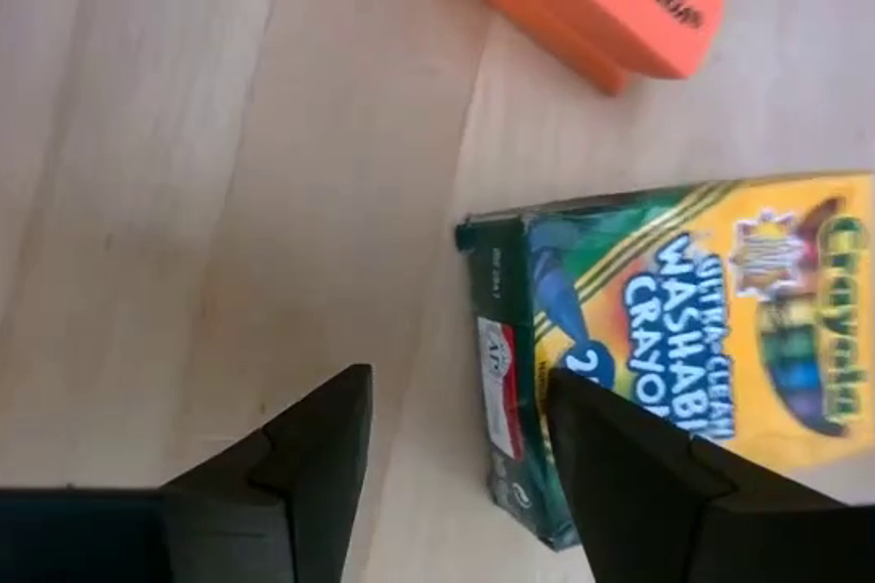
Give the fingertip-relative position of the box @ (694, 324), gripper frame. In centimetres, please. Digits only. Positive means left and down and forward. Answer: -5.3, -1.0, +1.1
